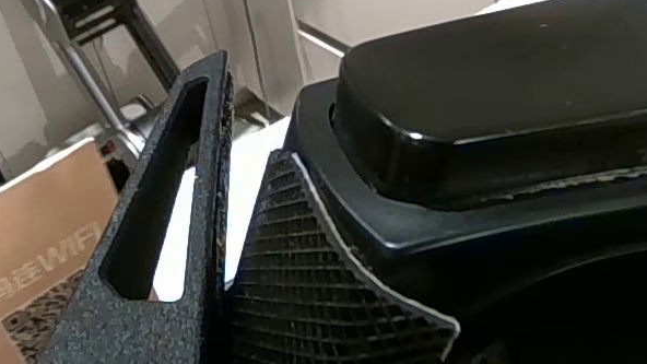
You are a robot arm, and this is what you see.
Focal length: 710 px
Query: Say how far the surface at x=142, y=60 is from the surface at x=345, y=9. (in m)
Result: 0.46 metres
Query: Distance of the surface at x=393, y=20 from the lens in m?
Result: 1.27 metres
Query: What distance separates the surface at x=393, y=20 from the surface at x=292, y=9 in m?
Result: 0.36 metres
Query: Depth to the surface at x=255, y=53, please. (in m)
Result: 1.79 metres
